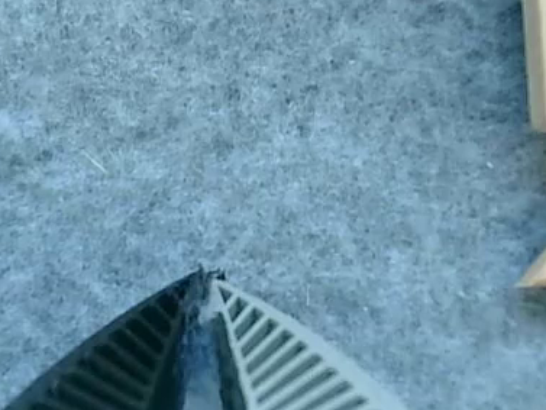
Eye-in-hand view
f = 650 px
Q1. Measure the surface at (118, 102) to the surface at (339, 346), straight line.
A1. The direct distance between the surface at (118, 102) and the surface at (339, 346) works out to 6.8 cm.

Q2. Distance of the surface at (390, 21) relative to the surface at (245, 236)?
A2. The distance of the surface at (245, 236) from the surface at (390, 21) is about 5.2 cm.

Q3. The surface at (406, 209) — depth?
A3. The camera sees the surface at (406, 209) at a depth of 13.1 cm.

